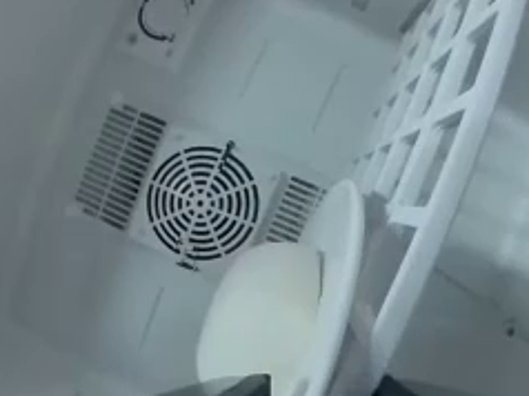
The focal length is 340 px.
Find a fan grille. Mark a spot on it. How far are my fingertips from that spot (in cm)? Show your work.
Where the fingertips would meet: at (292, 373), depth ≈ 10.7 cm
Fan grille: at (196, 199), depth ≈ 23.4 cm
Forward = object depth - fingertip depth = 23.4 - 10.7 = 12.7 cm
Right of the fingertips ≈ -7.6 cm
Down from the fingertips ≈ -6.4 cm
Distance = sqrt(forward^2 + right^2 + down^2) = sqrt(12.7^2 + (-7.6)^2 + (-6.4)^2) = 16.1 cm
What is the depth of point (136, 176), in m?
0.236
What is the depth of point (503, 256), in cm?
26.7
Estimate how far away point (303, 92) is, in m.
0.245
